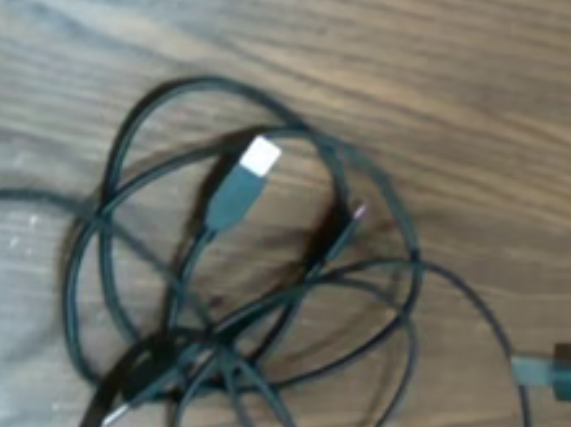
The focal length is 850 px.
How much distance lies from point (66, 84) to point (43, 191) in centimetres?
4.1

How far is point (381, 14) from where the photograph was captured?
1.199 feet

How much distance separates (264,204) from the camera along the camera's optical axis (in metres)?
0.371

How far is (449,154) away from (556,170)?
69mm

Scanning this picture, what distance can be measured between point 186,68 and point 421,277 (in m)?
0.154

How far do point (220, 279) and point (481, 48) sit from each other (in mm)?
159

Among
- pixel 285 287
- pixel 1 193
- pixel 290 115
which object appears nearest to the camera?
pixel 1 193

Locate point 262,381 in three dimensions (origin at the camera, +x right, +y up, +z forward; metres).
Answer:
(-0.009, -0.076, 0.391)

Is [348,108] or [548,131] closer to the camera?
[348,108]

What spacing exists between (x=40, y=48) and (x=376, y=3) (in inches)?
5.34

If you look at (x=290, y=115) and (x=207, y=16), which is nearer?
(x=207, y=16)

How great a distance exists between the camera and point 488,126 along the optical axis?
404 millimetres

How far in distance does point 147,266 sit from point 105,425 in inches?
2.78

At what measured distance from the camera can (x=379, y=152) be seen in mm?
385

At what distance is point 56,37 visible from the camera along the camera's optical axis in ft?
1.051

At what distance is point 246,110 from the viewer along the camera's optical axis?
35.5 cm

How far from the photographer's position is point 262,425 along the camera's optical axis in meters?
0.404

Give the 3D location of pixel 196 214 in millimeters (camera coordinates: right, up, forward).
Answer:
(-35, -1, 361)

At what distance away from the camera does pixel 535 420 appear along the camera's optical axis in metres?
0.476

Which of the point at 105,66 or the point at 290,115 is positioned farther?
the point at 290,115

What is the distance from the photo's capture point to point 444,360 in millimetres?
436

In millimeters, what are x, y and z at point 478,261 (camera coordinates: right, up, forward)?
(99, -25, 425)

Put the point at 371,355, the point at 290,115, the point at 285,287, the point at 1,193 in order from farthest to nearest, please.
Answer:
the point at 371,355, the point at 285,287, the point at 290,115, the point at 1,193
